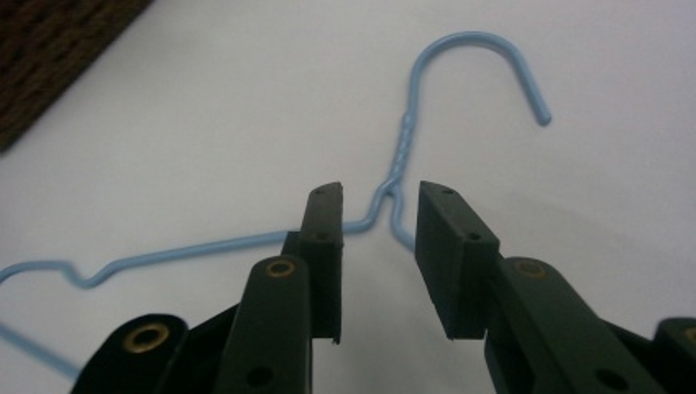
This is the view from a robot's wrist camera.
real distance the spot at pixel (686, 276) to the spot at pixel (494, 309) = 9.3 centimetres
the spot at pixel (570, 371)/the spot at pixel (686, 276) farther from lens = The spot at pixel (686, 276)
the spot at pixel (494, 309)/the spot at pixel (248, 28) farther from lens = The spot at pixel (248, 28)
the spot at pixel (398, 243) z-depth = 14.3 centimetres
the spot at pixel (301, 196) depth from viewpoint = 16.2 centimetres
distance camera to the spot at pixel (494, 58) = 15.9 centimetres
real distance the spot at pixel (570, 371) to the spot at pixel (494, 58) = 14.7 centimetres
